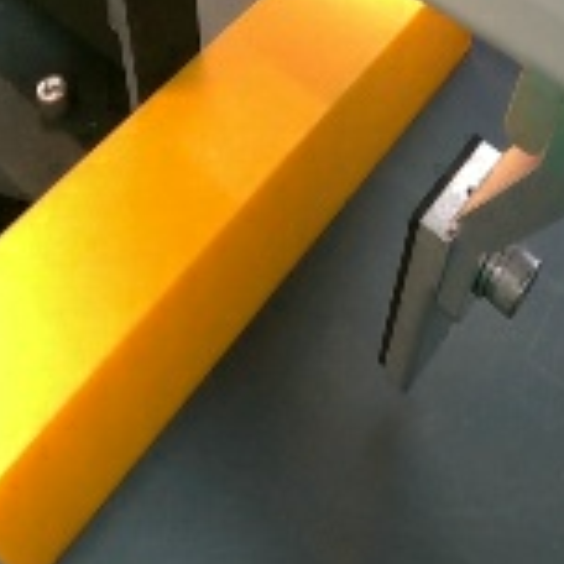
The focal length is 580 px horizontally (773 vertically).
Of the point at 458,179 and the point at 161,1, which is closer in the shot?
the point at 458,179

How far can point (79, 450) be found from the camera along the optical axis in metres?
0.118

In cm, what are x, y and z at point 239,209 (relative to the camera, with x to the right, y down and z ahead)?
(-1.0, -1.2, 13.3)

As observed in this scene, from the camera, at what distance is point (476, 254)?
0.330ft

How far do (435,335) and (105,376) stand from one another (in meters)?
0.069

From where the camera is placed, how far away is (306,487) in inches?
5.52

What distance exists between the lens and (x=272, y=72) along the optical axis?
0.507ft

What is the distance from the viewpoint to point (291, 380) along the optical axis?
154mm

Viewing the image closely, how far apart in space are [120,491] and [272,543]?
39 millimetres

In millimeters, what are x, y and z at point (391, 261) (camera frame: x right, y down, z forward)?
(32, -4, 174)

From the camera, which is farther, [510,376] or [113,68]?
[113,68]

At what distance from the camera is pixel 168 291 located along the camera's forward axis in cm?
12.2

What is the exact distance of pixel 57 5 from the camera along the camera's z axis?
0.207m

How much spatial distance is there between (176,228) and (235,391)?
40 millimetres

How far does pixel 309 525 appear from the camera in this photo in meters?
0.136

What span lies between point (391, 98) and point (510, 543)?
0.099 m

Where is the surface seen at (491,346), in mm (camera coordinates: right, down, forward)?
(57, 14, 161)

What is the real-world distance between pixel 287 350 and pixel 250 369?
0.011m

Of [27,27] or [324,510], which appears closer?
[324,510]

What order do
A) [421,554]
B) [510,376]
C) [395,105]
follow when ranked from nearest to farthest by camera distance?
1. [421,554]
2. [510,376]
3. [395,105]

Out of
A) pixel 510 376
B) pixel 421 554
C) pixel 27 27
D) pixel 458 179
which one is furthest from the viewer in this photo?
pixel 27 27

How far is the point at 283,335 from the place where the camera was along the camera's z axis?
16.1 cm
